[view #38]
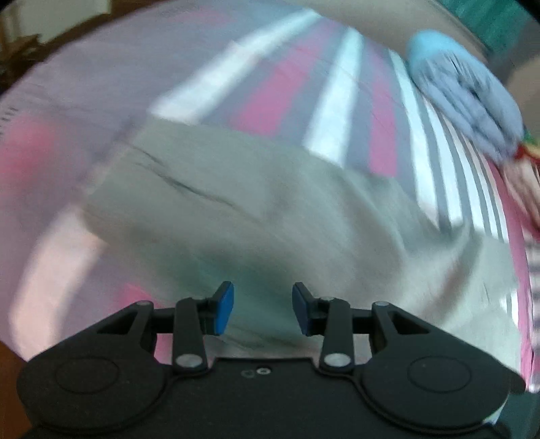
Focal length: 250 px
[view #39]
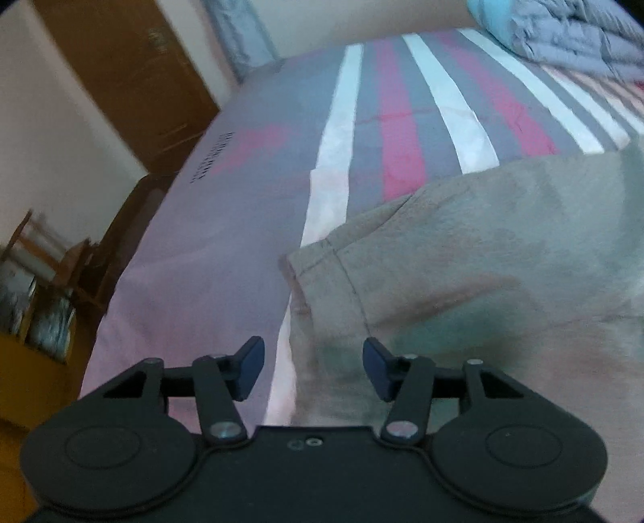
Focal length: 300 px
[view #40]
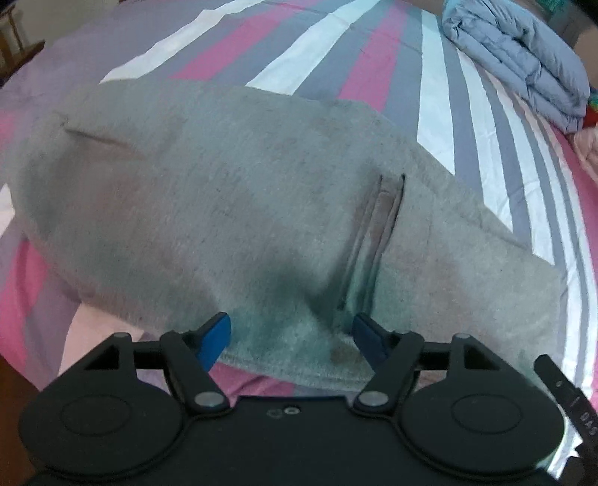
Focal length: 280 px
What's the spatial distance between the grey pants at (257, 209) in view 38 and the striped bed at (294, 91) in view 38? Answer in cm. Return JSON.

{"result_cm": 26}

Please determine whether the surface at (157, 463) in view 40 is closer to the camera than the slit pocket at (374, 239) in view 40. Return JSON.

{"result": true}

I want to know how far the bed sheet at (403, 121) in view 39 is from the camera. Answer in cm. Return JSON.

{"result_cm": 43}

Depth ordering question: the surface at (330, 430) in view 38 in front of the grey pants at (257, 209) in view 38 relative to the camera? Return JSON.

{"result": true}

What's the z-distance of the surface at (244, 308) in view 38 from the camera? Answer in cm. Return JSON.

{"result_cm": 20}

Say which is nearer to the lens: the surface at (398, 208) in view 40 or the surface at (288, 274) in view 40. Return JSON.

{"result": "surface at (288, 274) in view 40"}

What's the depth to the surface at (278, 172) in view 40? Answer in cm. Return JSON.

{"result_cm": 21}

